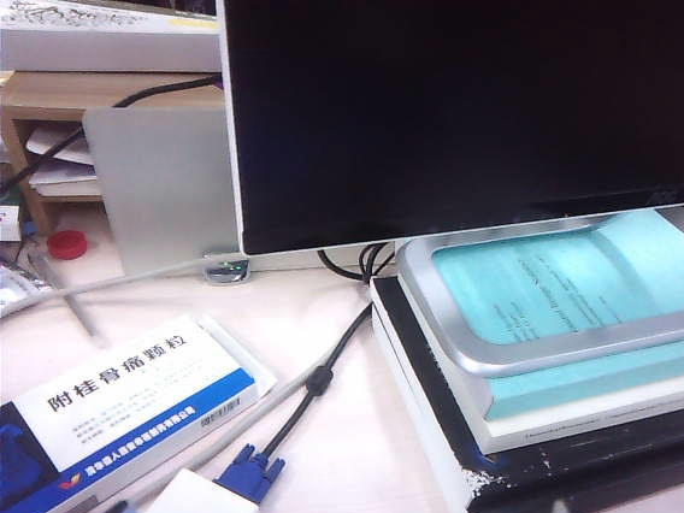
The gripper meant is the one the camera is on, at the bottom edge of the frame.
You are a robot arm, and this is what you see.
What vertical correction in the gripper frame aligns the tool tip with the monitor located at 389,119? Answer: 2.6 cm up
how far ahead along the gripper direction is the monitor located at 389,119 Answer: 19.5 cm
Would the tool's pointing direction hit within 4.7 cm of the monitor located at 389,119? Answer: Yes
